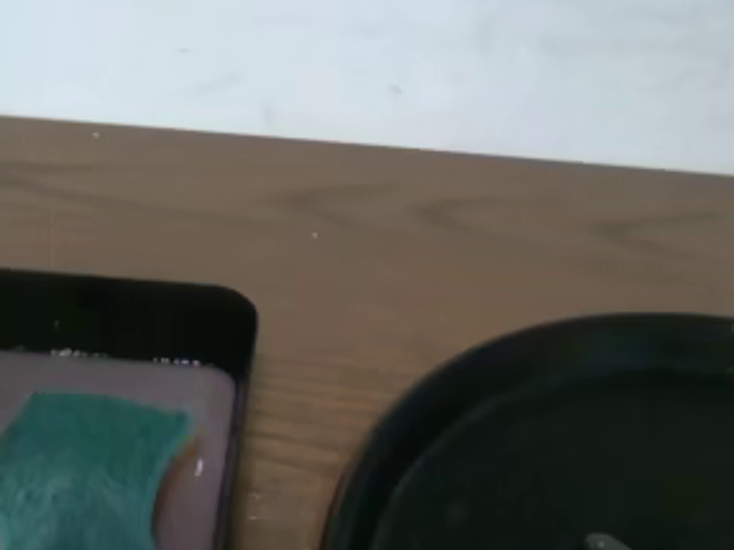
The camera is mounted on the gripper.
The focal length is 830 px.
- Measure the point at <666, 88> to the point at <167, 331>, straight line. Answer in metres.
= 0.397
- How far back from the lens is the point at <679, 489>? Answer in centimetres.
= 34.6
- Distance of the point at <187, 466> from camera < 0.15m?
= No.
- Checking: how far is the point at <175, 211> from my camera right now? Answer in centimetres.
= 50.3
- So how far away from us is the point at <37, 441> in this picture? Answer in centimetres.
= 28.5
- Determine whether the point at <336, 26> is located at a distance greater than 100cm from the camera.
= No.
